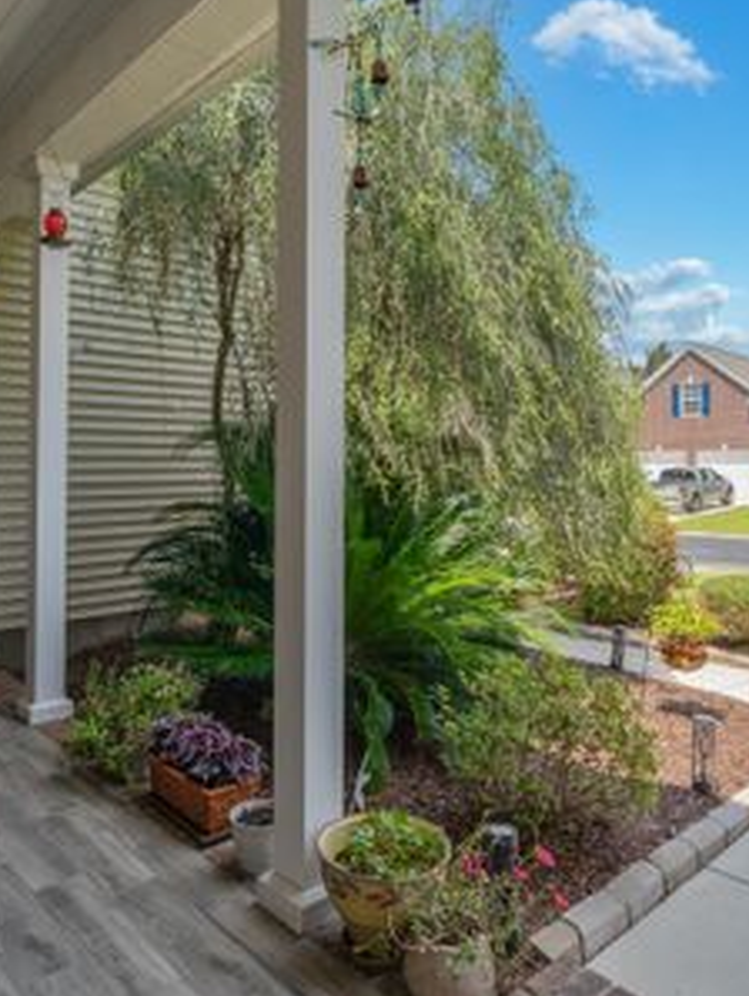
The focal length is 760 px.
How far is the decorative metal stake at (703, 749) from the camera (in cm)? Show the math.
Edge pixels: (705, 711), (704, 796)
Physical size ~ 34.8 cm
Size in the image = sqrt((705 - 704)**2 + (796 - 711)**2) = 85 px
Depth = focal length * physical size / size in the image = 760 * 34.8 / 85 = 311.2 cm
